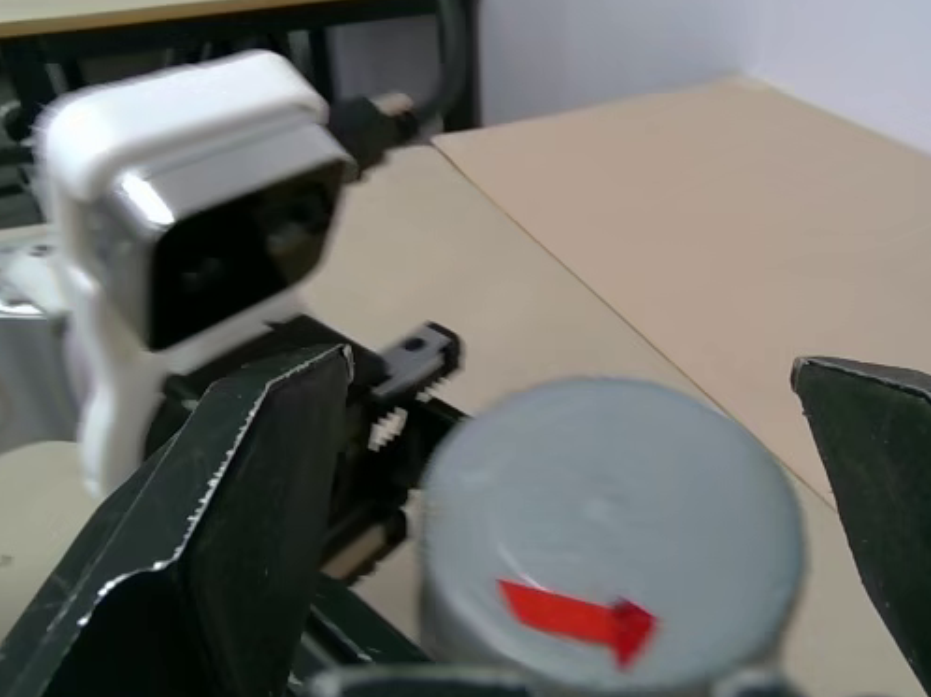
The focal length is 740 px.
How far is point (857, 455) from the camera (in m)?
0.09
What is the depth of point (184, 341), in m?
0.15
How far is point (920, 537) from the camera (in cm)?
7.4
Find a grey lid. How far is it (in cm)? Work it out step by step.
Position in the image: (593, 490)
Opposite edges: (423, 535), (801, 535)
Size in pixels = 801 - 423 = 378 px
Actual size ~ 4.7 cm
Depth = focal length * actual size / size in pixels = 740 * 4.7 / 378 = 9.2 cm
